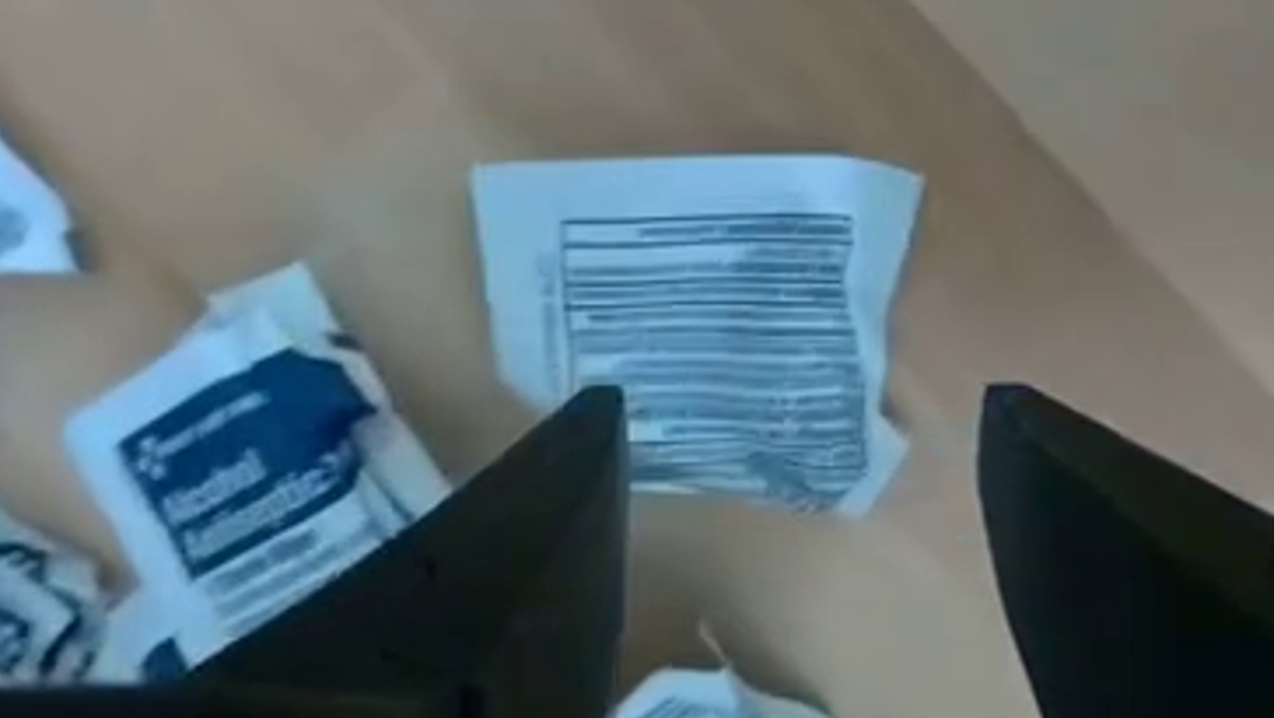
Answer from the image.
I need the width of the alcohol pad packet near x=694, y=274.
1. 46 millimeters 2. 30 millimeters

1.

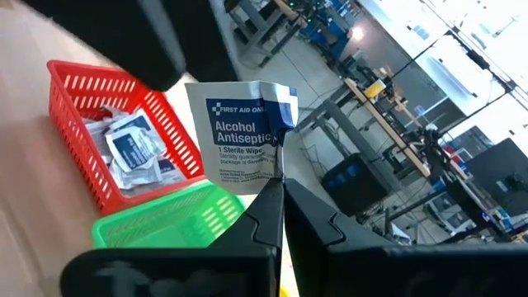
I need the width of the thin white packet near x=134, y=149.
1. 45 millimeters 2. 30 millimeters

1.

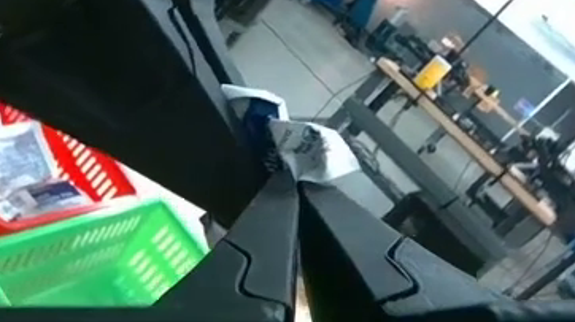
I need the width of the small white packet near x=315, y=153.
1. 23 millimeters 2. 88 millimeters 3. 12 millimeters 4. 45 millimeters

3.

